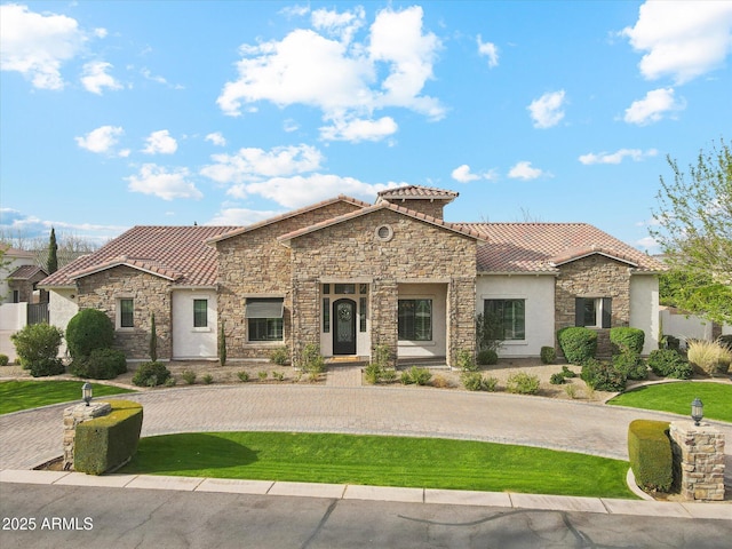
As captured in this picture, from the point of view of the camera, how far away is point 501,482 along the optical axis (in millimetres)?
10047

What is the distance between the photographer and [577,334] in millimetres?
21750

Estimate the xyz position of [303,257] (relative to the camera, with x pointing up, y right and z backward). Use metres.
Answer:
(0.71, -2.67, -20.59)

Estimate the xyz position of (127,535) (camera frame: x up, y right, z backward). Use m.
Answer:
(-4.22, -3.85, -7.75)

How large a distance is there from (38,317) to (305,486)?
31326 millimetres

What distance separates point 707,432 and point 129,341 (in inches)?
858

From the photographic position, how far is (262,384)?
18.5 m

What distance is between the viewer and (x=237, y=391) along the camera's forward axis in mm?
17594

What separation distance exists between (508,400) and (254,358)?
11.7 metres

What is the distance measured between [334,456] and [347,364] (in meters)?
10.2

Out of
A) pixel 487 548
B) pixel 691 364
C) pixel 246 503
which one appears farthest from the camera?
pixel 691 364

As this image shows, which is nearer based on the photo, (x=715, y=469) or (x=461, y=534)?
(x=461, y=534)

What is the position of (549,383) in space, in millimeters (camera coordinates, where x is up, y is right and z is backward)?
(-4304, 7234, -18922)

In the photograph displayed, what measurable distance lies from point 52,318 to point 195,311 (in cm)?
744

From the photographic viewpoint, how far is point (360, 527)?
8.11m

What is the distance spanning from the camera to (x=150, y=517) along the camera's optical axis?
27.4 feet

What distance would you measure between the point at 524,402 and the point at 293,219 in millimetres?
13024

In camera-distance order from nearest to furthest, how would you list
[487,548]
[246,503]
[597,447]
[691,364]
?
[487,548] < [246,503] < [597,447] < [691,364]

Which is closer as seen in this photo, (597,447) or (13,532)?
(13,532)

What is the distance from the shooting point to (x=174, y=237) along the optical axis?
28.2 m

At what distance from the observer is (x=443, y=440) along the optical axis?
40.3 feet

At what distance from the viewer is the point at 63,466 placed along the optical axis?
415 inches

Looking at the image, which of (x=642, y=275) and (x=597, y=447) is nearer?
(x=597, y=447)
